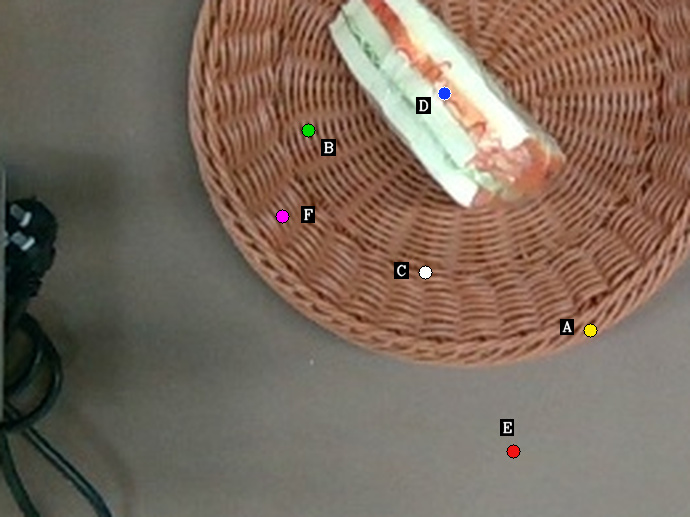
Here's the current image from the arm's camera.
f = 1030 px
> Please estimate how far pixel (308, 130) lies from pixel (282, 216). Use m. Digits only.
0.051
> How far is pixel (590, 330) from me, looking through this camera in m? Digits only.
0.560
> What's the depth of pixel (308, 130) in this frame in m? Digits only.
0.604
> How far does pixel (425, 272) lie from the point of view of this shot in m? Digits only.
0.607
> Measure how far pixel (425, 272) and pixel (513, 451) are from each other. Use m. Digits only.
0.134
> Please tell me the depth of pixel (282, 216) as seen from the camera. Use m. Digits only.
0.601
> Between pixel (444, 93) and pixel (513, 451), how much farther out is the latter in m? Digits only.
0.116
